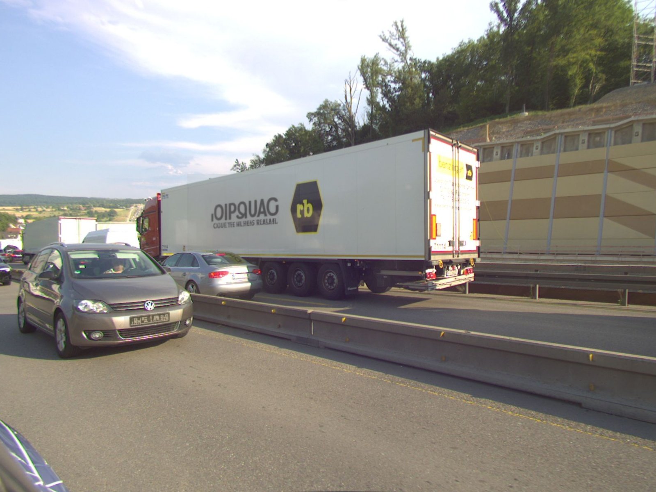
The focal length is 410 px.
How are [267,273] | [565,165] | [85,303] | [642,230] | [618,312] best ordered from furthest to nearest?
[565,165] → [642,230] → [267,273] → [618,312] → [85,303]

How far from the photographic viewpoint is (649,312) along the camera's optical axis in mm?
8211

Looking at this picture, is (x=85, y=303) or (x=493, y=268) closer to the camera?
(x=85, y=303)

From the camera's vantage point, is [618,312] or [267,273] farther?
[267,273]

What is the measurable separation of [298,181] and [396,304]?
4495 mm

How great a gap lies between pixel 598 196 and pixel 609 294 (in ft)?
133

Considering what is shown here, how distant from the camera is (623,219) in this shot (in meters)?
41.5

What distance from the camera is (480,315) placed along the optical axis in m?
8.46

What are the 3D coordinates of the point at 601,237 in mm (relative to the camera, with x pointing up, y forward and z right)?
(894, 42598, 29296)

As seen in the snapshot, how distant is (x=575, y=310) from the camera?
8.63m

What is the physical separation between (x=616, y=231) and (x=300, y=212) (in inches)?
1703

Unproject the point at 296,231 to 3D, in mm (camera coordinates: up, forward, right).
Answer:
(418, 11943, -911)

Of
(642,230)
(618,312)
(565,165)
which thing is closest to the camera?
(618,312)

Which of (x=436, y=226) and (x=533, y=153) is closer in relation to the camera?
(x=436, y=226)

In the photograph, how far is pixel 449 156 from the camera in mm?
9636

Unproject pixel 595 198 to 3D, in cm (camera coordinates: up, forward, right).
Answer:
(505, 4343, 2915)

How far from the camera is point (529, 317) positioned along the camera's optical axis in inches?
313

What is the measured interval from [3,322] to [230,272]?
4.61 m

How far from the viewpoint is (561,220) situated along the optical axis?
149 feet

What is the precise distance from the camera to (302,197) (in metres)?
11.7

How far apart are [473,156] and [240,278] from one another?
6.71 meters

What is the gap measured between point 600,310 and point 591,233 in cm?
4149

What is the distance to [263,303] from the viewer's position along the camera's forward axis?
35.7 feet
